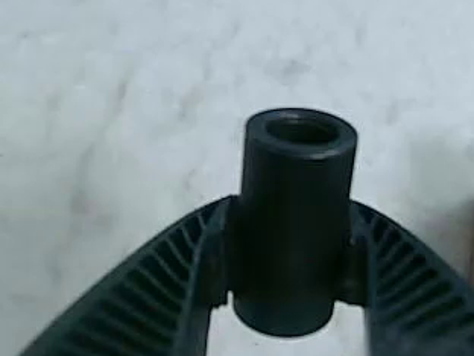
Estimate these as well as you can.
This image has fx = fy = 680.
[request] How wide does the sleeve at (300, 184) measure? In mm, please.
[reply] roughly 22 millimeters
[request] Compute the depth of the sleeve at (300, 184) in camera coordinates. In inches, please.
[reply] roughly 4.4 inches
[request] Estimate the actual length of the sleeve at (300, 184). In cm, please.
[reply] roughly 4.2 centimeters
